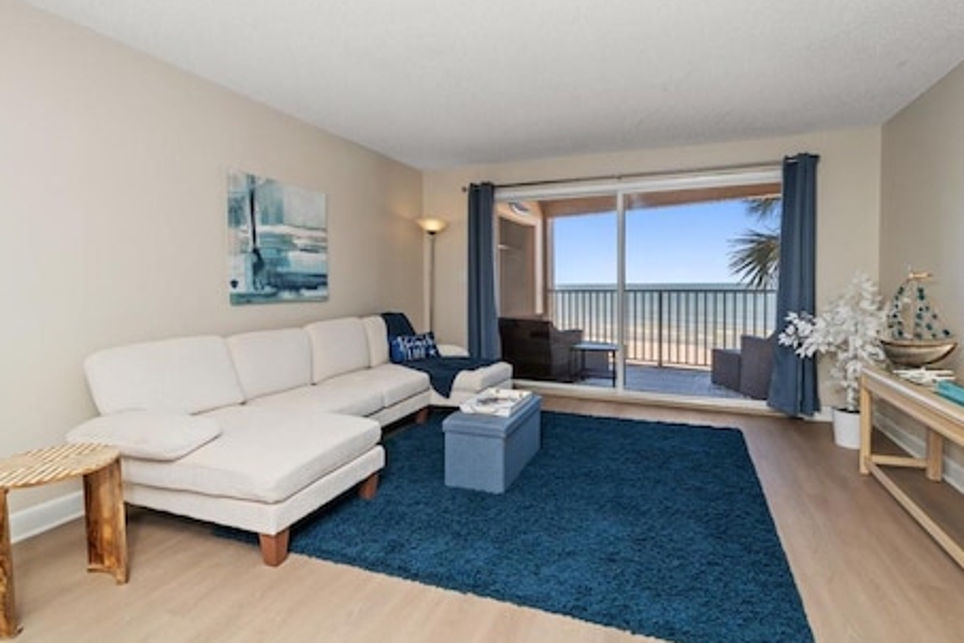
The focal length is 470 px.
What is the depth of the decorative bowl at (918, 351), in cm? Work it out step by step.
Edges: (882, 349), (956, 349)
True size ≈ 38.8 cm
Size in the image = 956 - 882 = 74 px
Depth = focal length × true size / size in the image = 470 × 38.8 / 74 = 246.4 cm
